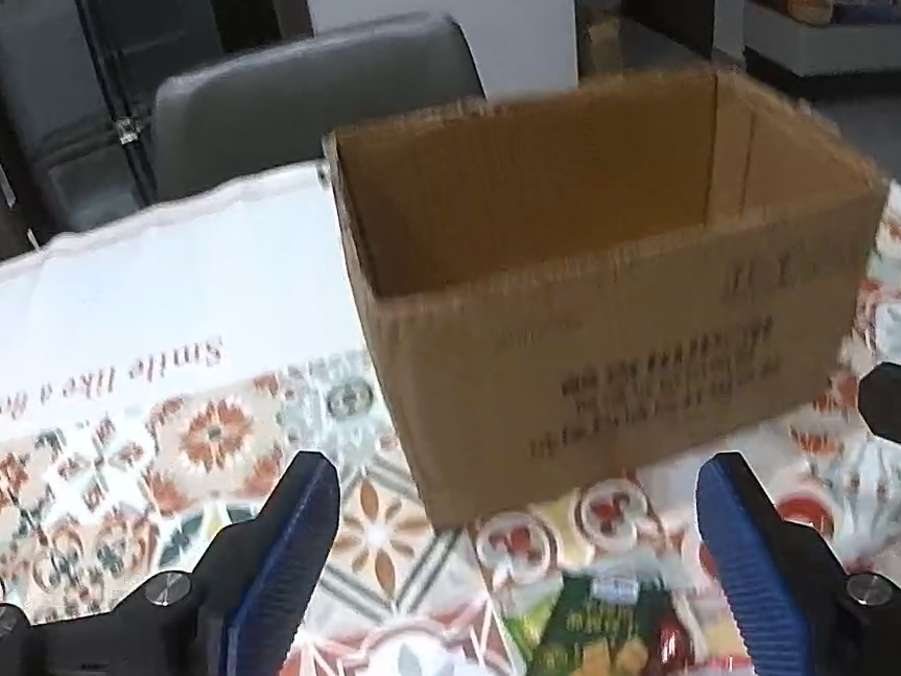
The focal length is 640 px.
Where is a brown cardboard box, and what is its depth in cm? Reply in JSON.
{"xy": [603, 278], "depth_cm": 22.3}
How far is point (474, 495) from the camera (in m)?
0.289
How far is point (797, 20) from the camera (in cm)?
205.2
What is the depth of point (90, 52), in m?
1.157
